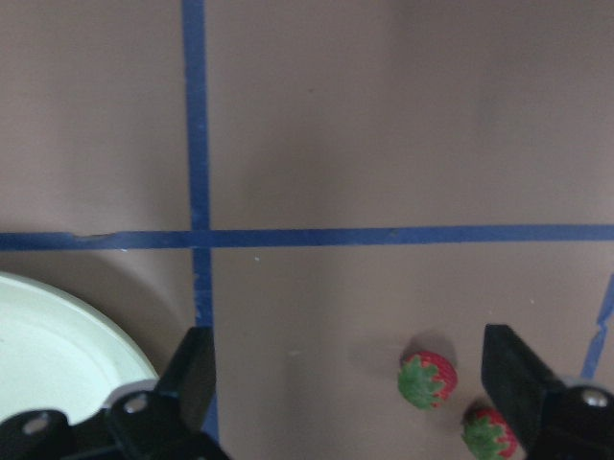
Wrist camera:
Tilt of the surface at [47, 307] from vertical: 66 degrees
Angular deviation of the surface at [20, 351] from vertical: 88 degrees
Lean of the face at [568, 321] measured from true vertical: 90 degrees
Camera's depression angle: 69 degrees
